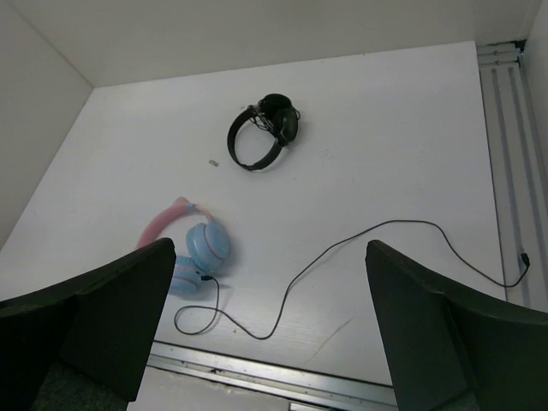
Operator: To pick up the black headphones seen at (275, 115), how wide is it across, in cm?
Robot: Roughly 17.5 cm.
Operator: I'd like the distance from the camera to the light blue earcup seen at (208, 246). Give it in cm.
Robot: Roughly 58.3 cm.
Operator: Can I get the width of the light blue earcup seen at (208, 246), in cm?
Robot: Roughly 7.1 cm.
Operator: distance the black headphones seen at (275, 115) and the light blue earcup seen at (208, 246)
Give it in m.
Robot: Roughly 0.310 m.
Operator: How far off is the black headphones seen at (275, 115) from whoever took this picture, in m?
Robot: Roughly 0.708 m.
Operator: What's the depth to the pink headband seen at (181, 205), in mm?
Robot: Roughly 717 mm.
